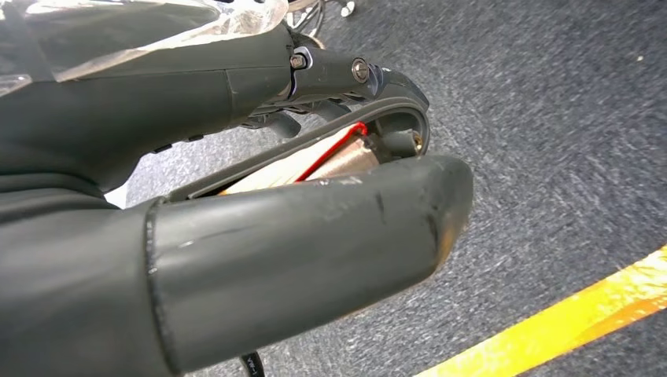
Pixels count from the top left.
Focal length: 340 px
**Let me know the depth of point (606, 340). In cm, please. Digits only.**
48.7

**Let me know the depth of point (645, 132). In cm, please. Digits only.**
54.1

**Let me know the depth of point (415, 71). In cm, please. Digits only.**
88.7

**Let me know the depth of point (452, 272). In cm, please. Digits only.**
65.0

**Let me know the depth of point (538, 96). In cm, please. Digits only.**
66.4

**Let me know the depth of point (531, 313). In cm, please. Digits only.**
55.2

